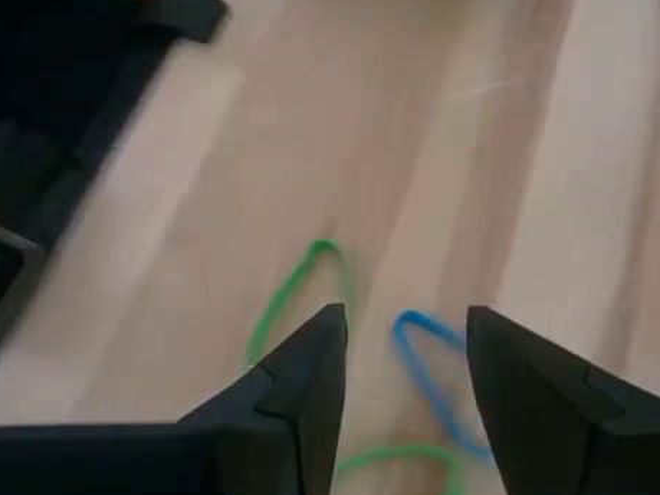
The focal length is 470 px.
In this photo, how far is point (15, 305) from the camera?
19.8 centimetres

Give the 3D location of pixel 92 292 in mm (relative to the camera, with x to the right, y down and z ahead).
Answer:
(-98, 19, 199)

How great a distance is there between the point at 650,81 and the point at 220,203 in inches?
7.55

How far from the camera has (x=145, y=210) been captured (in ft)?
0.688

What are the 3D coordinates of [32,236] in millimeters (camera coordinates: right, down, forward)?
(-127, -5, 208)

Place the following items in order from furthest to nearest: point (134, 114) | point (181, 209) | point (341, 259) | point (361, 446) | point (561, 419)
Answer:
1. point (134, 114)
2. point (181, 209)
3. point (341, 259)
4. point (361, 446)
5. point (561, 419)

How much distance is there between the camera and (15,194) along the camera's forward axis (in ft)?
0.656

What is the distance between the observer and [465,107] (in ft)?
0.656

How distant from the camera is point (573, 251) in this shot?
0.169 m

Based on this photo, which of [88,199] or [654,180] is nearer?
[654,180]

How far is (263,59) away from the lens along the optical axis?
229 mm

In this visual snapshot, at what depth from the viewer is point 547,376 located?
0.071 metres

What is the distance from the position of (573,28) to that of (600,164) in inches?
2.85

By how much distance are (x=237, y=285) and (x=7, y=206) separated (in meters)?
0.100

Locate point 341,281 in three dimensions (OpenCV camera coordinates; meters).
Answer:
(0.005, 0.013, 0.181)

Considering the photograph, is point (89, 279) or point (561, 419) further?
point (89, 279)

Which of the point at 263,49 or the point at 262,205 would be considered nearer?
the point at 262,205

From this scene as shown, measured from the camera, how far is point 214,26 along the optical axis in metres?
0.239

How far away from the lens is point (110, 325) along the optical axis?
0.193 meters

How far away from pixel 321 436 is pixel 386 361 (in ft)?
0.293

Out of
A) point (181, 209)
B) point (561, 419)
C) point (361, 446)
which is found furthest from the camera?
point (181, 209)

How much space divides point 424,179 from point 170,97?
5.14 inches

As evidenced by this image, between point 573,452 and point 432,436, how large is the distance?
101 mm
